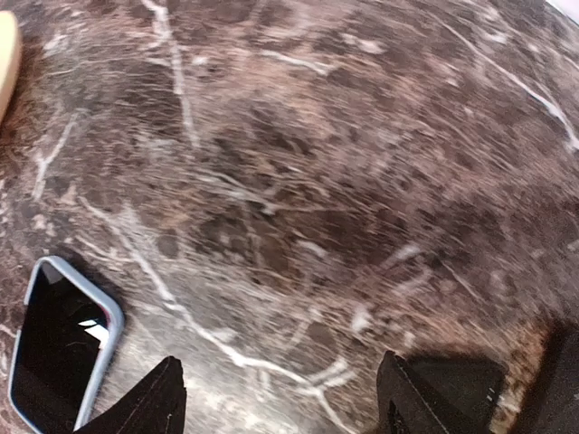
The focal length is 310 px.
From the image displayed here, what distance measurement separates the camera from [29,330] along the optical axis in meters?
0.159

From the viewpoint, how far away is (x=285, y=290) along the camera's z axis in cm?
16.1

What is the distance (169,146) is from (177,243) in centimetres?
5.8

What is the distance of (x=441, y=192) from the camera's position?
160 millimetres

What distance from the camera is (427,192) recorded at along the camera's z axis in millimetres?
160

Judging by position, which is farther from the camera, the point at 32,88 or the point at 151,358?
the point at 32,88

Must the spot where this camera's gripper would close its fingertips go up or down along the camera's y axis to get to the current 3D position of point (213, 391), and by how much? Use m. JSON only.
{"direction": "down", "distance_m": 0.049}

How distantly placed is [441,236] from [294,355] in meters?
0.104

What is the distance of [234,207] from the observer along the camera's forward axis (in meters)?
0.167

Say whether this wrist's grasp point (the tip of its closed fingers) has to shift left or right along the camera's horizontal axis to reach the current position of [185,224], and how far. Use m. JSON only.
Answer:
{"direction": "left", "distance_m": 0.054}

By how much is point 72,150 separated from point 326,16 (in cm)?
19.5

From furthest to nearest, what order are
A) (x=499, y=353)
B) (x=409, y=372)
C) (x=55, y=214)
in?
(x=55, y=214)
(x=499, y=353)
(x=409, y=372)

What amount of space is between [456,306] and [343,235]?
0.080m

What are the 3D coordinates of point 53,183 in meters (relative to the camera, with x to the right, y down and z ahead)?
(-0.161, -0.025, 0.179)

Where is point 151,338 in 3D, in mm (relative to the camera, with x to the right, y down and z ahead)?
(-77, 72, 164)

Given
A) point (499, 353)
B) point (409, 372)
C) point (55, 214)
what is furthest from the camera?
point (55, 214)

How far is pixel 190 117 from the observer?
0.571 ft

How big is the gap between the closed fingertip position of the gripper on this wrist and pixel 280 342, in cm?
6.7

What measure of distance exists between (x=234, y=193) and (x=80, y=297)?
0.115 m

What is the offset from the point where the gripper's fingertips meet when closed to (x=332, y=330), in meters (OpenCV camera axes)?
(0.027, 0.008, 0.064)

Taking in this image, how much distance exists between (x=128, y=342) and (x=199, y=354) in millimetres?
47

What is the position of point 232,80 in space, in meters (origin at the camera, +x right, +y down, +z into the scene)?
(-0.029, -0.084, 0.174)

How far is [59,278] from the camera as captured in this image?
15.9 cm

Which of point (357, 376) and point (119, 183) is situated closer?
point (357, 376)

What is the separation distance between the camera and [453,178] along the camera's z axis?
160 millimetres

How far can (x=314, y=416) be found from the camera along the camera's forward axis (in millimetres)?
153

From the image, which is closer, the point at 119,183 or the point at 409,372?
the point at 409,372
